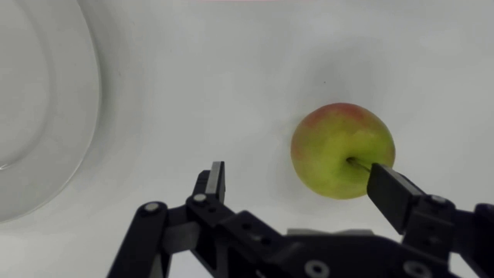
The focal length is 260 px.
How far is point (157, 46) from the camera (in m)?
0.21
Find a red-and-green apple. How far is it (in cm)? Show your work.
Location: (336, 143)
Edge pixels: (306, 185), (374, 114)
Size in pixels = √((374 - 306)² + (185 - 114)²) = 98 px
Physical size ≈ 6.5 cm
Depth = focal length · physical size / size in pixels = 260 · 6.5 / 98 = 17.2 cm
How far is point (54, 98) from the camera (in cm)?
20.5
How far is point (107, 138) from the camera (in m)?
0.23
